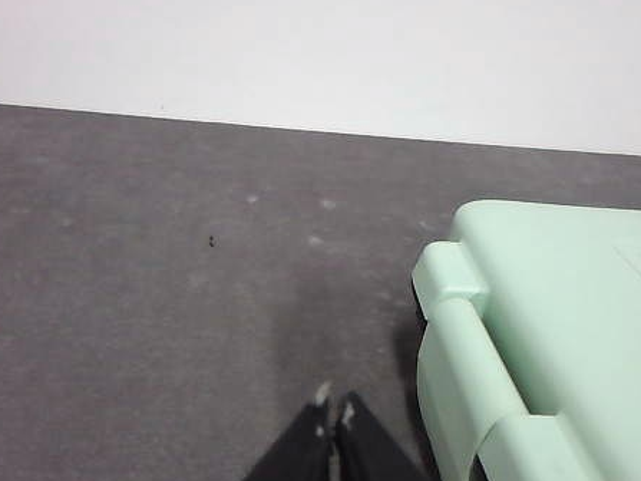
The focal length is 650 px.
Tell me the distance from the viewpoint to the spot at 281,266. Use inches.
about 17.5 in

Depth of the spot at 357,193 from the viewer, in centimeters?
about 57.6 cm

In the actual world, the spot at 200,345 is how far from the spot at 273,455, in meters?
about 0.271 m

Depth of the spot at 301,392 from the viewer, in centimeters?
about 33.1 cm

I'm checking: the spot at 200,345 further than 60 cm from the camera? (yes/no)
no

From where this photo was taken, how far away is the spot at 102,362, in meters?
about 0.337 m

